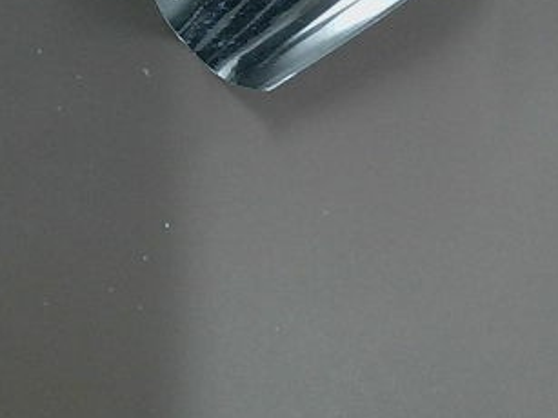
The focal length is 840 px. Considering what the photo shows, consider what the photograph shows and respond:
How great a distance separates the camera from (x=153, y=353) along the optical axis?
1.160ft

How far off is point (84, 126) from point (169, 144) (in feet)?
0.116

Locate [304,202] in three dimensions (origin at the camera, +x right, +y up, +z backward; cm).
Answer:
(1.0, 0.3, -34.1)

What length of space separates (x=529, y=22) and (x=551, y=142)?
4.9 centimetres

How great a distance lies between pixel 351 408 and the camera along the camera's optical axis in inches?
13.78

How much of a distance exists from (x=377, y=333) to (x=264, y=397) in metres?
0.053

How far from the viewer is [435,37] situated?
0.329m

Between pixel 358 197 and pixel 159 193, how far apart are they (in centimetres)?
8.1

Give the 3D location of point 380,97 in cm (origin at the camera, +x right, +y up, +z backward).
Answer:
(4.1, 4.5, -33.3)

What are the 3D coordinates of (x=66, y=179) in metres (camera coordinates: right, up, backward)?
(-0.086, 0.013, -0.347)

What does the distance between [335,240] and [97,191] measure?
3.87 inches

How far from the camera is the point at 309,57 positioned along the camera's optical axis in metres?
0.313

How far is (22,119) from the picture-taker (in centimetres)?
34.6

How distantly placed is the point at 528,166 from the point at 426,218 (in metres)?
0.046

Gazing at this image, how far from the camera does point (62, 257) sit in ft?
1.153

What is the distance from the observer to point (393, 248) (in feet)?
1.117

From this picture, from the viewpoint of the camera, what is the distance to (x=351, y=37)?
12.07 inches

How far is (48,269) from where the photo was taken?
35.2 centimetres

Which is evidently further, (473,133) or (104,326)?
(104,326)

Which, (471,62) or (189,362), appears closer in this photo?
(471,62)
